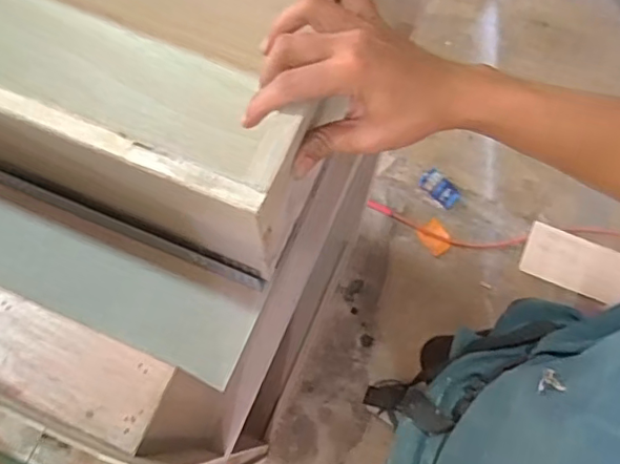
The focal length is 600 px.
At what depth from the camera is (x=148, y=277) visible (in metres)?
0.565

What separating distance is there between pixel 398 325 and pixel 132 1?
119.3 cm

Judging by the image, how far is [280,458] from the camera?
1.451m

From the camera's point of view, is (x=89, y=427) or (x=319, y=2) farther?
(x=319, y=2)

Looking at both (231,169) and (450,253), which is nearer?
(231,169)

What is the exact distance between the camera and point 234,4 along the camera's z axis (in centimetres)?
50.2

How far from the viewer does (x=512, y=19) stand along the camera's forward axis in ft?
6.404

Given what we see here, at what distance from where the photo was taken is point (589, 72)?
1.943 meters

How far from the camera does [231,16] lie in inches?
20.45

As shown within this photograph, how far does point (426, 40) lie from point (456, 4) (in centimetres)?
16.6

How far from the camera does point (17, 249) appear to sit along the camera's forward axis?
22.52 inches

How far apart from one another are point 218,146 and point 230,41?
0.325ft

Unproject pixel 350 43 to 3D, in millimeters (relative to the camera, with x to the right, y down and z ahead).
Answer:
(26, -123, 388)

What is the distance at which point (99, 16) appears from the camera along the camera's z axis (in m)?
0.614

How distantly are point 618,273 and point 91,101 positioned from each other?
56.93 inches

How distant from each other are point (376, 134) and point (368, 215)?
1.242 metres

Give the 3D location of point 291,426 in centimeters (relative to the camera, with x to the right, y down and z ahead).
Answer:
(-4.5, 48.1, 147.1)

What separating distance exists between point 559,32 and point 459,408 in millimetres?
1792

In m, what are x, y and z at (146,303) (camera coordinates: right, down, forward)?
(-0.153, 0.068, 0.559)

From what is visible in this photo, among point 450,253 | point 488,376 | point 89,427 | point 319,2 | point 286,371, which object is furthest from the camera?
point 450,253

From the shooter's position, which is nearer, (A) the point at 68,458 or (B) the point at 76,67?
(A) the point at 68,458

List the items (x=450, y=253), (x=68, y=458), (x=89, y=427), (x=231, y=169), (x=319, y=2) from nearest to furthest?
(x=68, y=458) → (x=89, y=427) → (x=319, y=2) → (x=231, y=169) → (x=450, y=253)

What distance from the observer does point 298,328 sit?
5.058 ft
